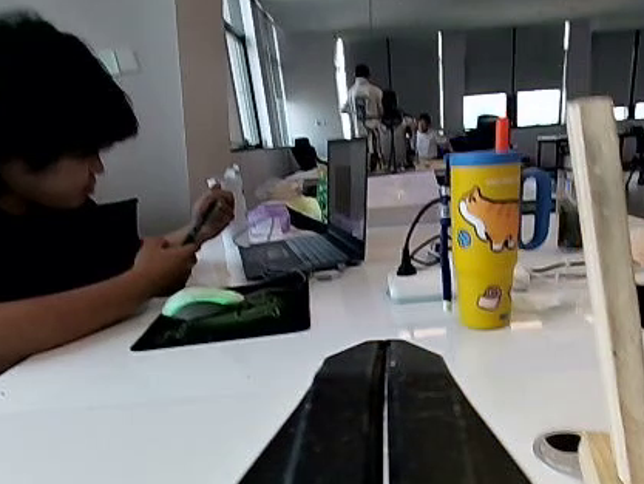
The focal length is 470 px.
1. Distance of the round grommet at pixel (564, 453) from the lens?
305 mm
2. Give me the depth of point (334, 265).
954 mm
3. Is point (471, 293) farther from the camera than point (545, 467), or is it the other way around?
point (471, 293)
4. Measure how far the round grommet at pixel (564, 453) and point (471, 293) are from each other.
279 mm
5. How much extra depth does point (36, 350) have over point (590, 461)?
435 mm
6. How far from the camera would you say point (448, 246) is?
628 mm
7. In this picture, how far from the camera is point (179, 323)?
721 mm
